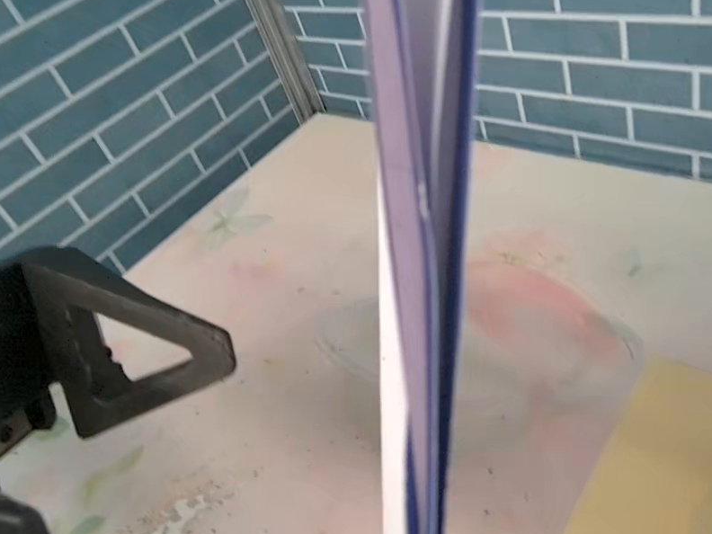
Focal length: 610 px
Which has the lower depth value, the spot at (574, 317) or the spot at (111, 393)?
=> spot at (111, 393)
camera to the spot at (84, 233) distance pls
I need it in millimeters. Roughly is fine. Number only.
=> 766
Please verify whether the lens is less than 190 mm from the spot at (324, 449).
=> No
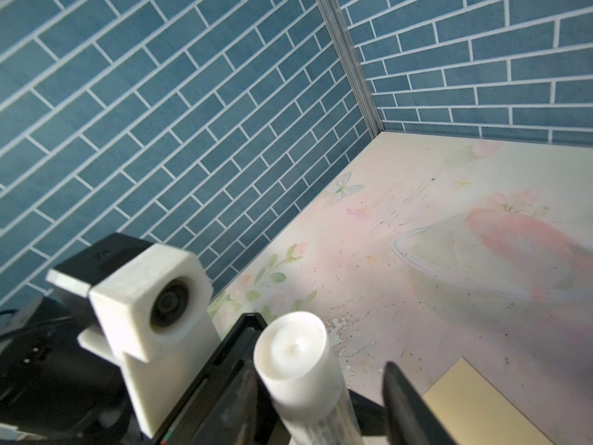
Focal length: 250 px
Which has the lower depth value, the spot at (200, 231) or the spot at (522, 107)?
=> spot at (522, 107)
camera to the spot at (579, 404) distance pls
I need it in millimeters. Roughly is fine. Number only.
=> 210
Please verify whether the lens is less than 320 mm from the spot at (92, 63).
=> No
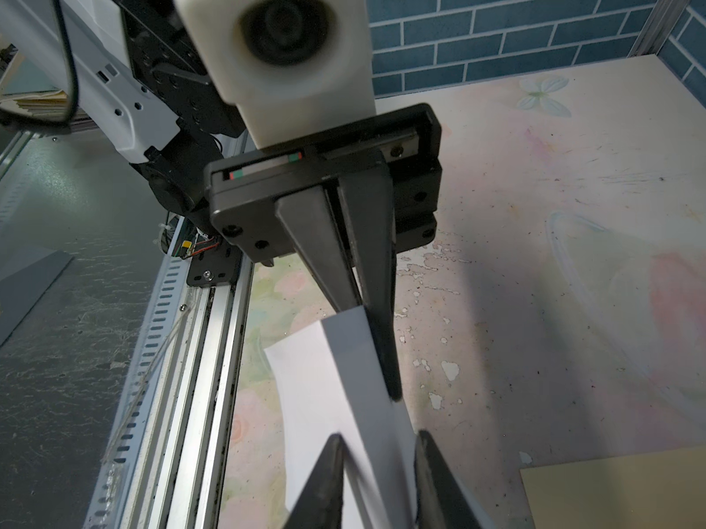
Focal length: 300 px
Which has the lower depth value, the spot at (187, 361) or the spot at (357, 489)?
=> spot at (357, 489)
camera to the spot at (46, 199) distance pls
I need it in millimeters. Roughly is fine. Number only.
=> 586
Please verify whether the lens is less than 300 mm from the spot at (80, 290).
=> No
